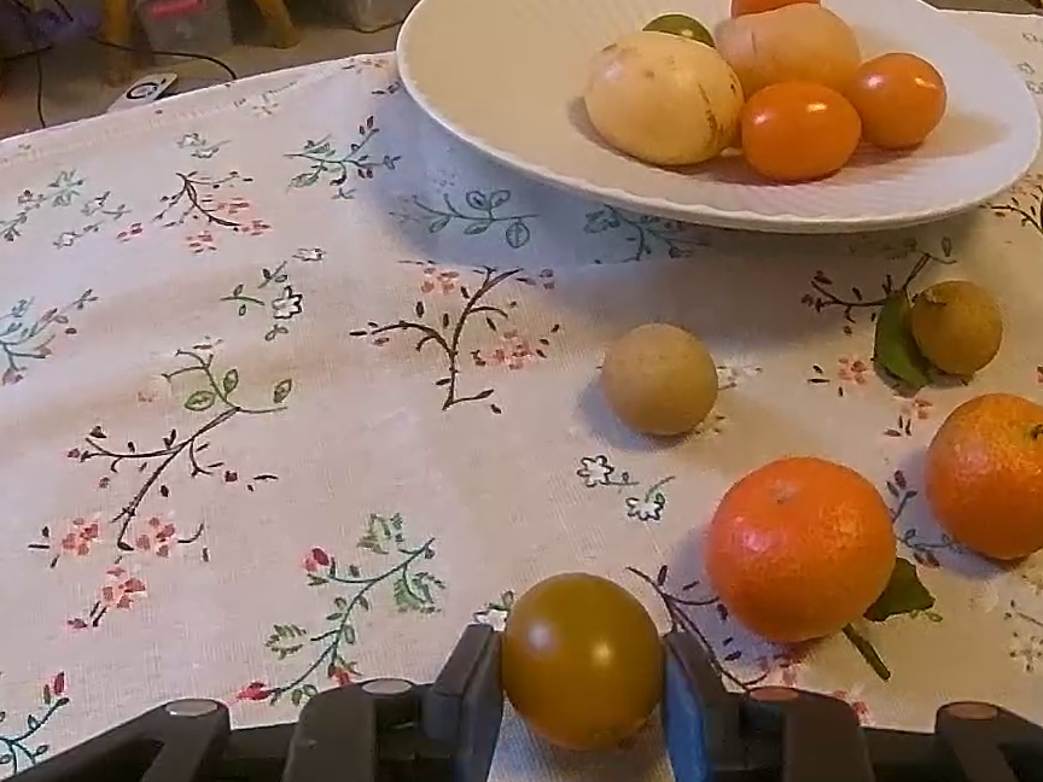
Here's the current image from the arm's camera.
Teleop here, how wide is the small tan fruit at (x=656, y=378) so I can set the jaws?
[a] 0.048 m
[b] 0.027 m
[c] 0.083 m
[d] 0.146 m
b
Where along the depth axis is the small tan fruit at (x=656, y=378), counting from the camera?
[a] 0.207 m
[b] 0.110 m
a
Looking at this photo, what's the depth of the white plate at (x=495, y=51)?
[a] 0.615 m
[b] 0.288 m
b
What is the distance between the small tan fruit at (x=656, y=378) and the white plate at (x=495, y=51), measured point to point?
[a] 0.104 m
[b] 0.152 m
b
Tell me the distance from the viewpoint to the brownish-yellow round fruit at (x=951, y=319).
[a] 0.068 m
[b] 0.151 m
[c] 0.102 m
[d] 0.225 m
d
